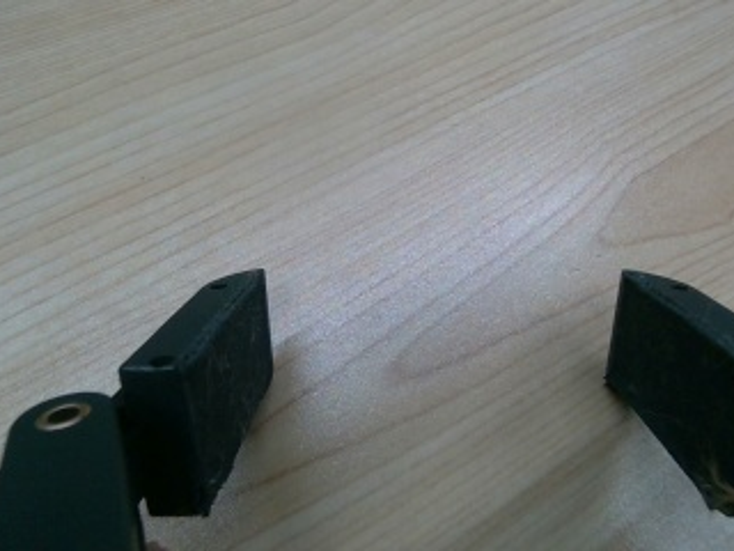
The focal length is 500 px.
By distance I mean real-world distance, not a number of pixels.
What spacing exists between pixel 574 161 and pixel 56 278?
0.437ft

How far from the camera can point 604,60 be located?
15.0cm

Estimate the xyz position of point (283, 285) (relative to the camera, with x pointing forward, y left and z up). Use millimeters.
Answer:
(117, 19, -2)

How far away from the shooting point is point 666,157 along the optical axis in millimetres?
130

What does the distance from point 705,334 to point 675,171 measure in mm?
80

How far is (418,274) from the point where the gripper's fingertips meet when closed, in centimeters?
0.9

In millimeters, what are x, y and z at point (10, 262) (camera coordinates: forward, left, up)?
(123, 85, 3)

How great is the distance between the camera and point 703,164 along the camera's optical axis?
12.9 cm

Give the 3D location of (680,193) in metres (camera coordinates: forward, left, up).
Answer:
(0.124, -0.081, 0.021)

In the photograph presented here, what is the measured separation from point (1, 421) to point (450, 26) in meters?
0.161

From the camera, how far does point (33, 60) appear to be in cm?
16.0

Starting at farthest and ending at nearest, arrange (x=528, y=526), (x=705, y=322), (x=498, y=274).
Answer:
(x=498, y=274)
(x=528, y=526)
(x=705, y=322)

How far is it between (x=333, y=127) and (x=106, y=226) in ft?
0.211

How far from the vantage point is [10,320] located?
0.380ft

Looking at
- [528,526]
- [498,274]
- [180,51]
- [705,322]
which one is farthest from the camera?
[180,51]

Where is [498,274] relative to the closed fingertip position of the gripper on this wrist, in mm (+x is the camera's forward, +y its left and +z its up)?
(3, -16, 8)

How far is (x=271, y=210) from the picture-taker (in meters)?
0.128

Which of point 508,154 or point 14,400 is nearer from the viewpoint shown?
point 14,400

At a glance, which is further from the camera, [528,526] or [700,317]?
[528,526]

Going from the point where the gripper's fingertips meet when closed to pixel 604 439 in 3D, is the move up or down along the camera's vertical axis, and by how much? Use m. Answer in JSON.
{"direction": "down", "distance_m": 0.025}

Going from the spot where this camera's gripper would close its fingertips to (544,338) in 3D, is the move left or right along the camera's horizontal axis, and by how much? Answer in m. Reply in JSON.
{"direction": "right", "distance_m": 0.024}

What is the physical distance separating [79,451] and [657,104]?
15.9 centimetres

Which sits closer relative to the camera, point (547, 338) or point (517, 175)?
point (547, 338)

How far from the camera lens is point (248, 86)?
150mm

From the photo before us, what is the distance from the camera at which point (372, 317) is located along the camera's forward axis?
0.112m

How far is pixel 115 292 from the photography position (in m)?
0.118
